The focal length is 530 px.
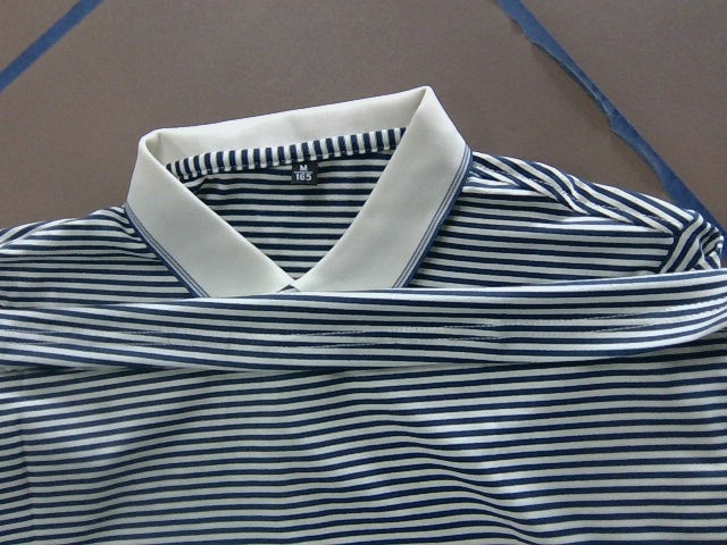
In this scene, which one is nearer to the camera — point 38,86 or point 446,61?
point 446,61

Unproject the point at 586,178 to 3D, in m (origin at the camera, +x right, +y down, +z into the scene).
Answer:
(0.118, -0.049, 0.280)

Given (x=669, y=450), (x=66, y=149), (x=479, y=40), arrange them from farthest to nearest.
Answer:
(x=66, y=149)
(x=479, y=40)
(x=669, y=450)

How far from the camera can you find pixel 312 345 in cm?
27.7

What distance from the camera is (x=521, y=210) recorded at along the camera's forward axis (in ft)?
0.904

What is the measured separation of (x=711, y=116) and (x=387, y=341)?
207mm

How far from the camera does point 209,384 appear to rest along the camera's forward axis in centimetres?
28.7

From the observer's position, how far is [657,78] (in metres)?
0.278

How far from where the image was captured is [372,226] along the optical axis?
0.936 ft

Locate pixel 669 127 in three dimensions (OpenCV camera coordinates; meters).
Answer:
(0.161, -0.076, 0.277)

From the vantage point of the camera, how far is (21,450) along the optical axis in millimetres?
293

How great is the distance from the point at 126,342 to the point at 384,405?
0.143 metres

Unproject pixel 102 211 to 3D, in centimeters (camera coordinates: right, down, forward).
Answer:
(-14.8, -3.3, 29.7)

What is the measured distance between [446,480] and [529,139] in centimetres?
18.7

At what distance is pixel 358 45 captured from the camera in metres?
0.296

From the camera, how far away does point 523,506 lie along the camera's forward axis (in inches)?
10.53

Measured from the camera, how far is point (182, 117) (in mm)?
304

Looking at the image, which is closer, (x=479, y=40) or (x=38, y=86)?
(x=479, y=40)

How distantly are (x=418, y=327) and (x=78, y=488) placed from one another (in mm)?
207

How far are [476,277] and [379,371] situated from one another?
72 mm

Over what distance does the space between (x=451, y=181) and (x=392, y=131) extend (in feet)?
0.141

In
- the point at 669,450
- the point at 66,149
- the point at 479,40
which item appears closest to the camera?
the point at 669,450

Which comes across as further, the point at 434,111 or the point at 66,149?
the point at 66,149
